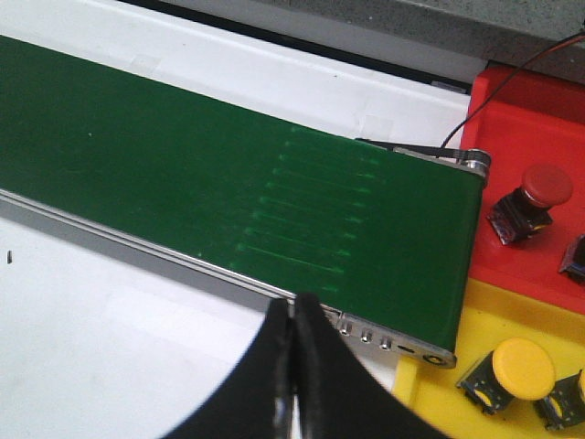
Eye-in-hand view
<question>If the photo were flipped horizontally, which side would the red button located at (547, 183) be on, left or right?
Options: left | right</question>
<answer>left</answer>
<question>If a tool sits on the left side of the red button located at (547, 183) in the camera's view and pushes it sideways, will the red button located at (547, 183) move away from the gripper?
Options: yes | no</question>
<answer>yes</answer>
